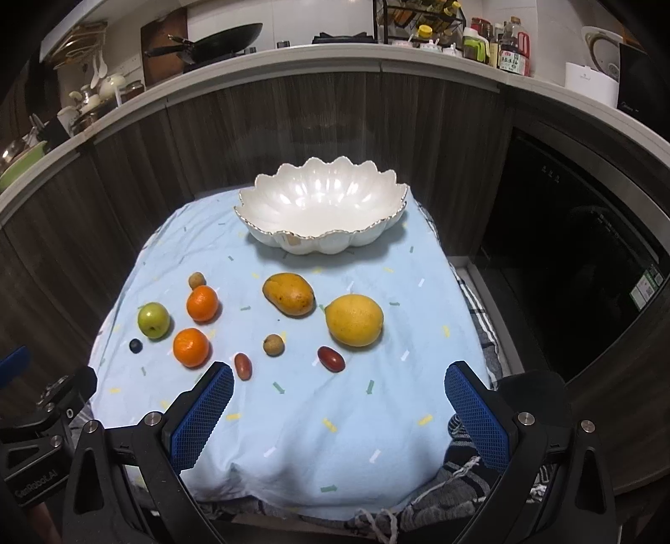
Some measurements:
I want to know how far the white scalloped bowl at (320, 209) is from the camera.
47.5 cm
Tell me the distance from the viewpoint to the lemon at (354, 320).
25.0 cm
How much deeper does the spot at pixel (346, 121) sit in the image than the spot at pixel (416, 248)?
19.7 cm
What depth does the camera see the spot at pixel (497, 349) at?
26.6 cm
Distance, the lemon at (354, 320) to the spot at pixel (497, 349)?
18.4 cm
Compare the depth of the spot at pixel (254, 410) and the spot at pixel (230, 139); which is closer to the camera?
The spot at pixel (254, 410)
